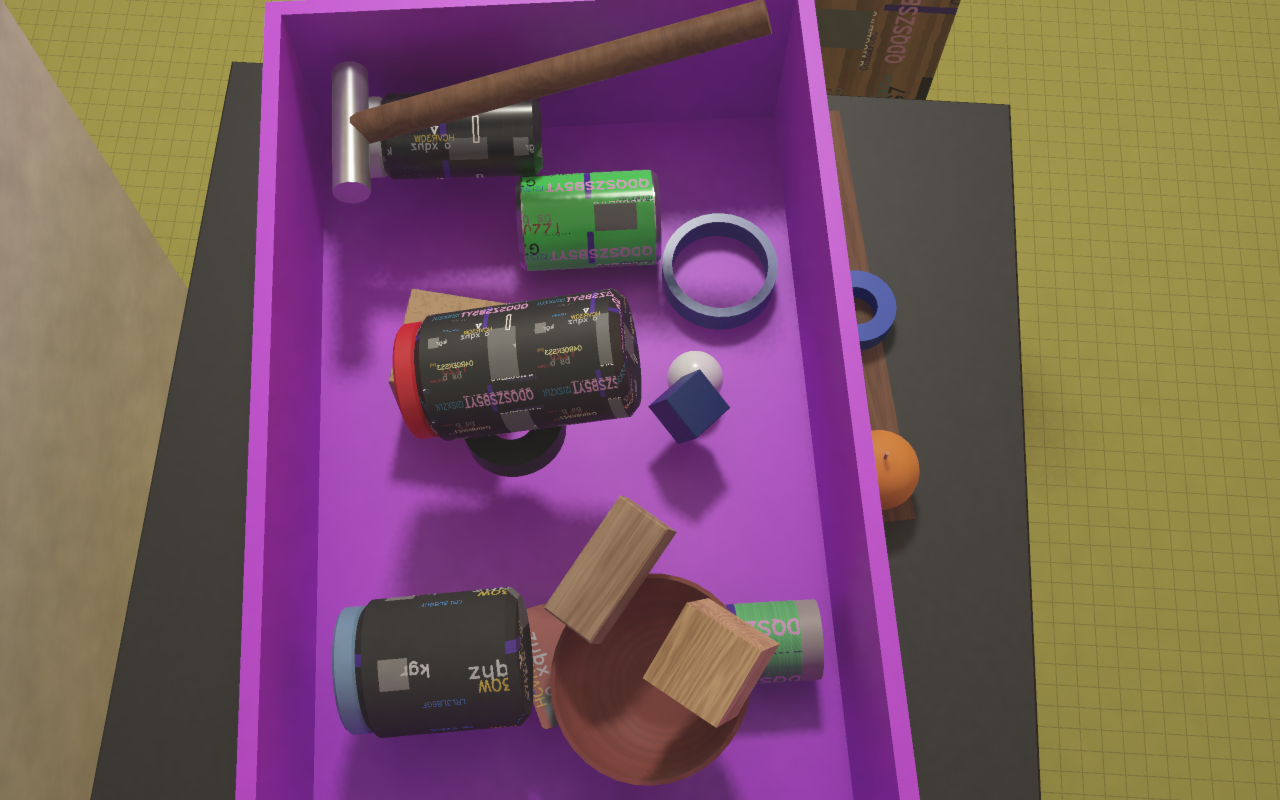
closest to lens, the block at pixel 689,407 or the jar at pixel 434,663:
jar
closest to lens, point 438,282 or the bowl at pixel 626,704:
bowl at pixel 626,704
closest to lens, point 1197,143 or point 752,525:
point 752,525
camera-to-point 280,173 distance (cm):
100.5
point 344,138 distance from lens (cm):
103.8
